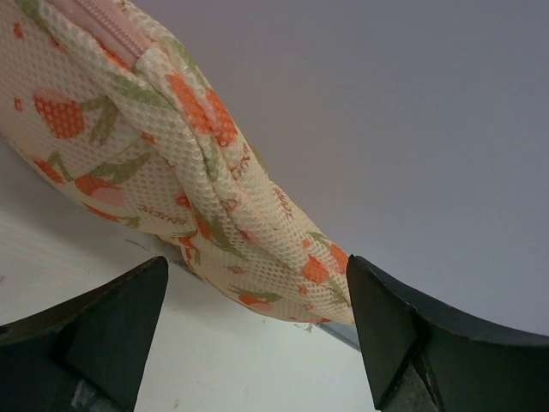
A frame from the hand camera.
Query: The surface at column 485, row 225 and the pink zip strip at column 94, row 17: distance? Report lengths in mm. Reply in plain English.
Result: Between the surface at column 485, row 225 and the pink zip strip at column 94, row 17, the distance is 287 millimeters.
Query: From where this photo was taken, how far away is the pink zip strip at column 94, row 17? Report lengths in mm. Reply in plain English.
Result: The pink zip strip at column 94, row 17 appears at a camera distance of 98 millimeters.
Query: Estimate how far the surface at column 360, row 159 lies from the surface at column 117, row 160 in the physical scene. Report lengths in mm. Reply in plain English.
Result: The straight-line distance between the surface at column 117, row 160 and the surface at column 360, row 159 is 148 millimeters.
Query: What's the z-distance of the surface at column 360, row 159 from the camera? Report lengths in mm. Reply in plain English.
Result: The distance between the lens and the surface at column 360, row 159 is 220 millimeters.
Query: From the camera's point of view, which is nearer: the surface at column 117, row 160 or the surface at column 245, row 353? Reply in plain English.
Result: Between the surface at column 245, row 353 and the surface at column 117, row 160, the nearer to the camera turns out to be the surface at column 117, row 160.
